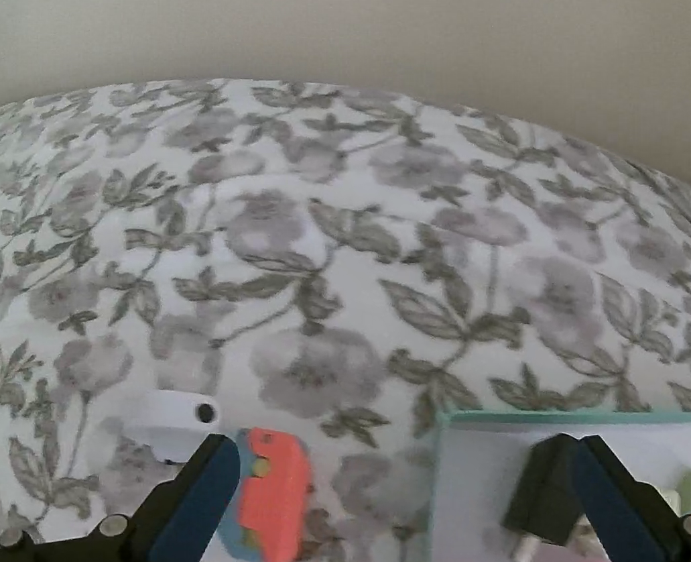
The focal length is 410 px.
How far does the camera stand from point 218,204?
0.973 ft

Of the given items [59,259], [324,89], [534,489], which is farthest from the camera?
[324,89]

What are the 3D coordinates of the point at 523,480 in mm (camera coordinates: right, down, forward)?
(90, 102, 180)

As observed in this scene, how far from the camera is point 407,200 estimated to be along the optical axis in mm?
295

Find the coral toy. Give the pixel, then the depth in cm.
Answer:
(273,501), 17.2 cm

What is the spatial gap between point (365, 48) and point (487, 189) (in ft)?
0.650

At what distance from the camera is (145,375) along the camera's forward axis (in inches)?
9.04

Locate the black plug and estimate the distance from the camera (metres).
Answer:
[538,491], 0.152 metres

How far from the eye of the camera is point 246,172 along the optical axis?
31.8 cm

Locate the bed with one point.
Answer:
(337, 239)

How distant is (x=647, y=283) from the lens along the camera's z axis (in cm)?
25.4

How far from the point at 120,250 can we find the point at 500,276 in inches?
10.85

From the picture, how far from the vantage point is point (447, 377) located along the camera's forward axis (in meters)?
0.223

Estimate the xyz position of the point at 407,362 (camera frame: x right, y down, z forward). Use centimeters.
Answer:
(3.5, 4.6, 22.9)

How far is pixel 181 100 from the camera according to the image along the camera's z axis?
391 millimetres

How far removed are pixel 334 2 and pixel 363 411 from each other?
0.365m

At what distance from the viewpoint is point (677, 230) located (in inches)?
11.20

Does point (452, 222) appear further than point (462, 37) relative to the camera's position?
No

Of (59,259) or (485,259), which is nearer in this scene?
(485,259)

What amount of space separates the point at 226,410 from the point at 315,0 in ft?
1.213
